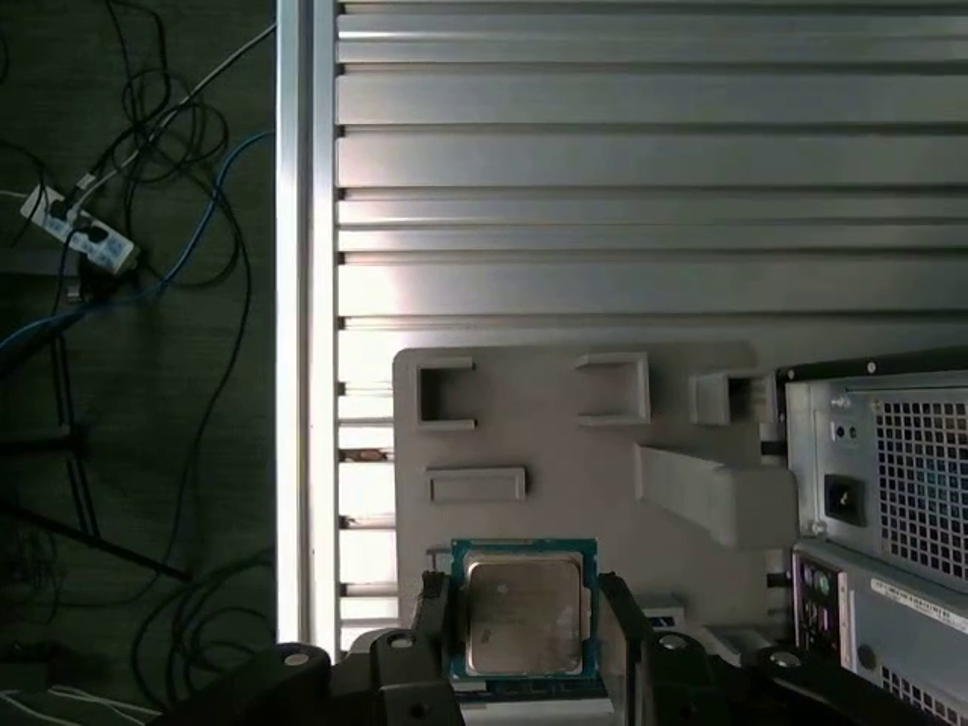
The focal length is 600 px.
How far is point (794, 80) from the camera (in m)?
0.375
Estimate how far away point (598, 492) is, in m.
0.353
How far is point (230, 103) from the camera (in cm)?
122.0
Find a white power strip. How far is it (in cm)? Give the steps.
Location: (112, 253)
Endpoints: (29, 197), (133, 265)
Size in the image = √((133 − 29)² + (265 − 197)²) = 124 px
Physical size ≈ 24.0 cm
Depth = focal length × physical size / size in the image = 600 × 24.0 / 124 = 116.1 cm
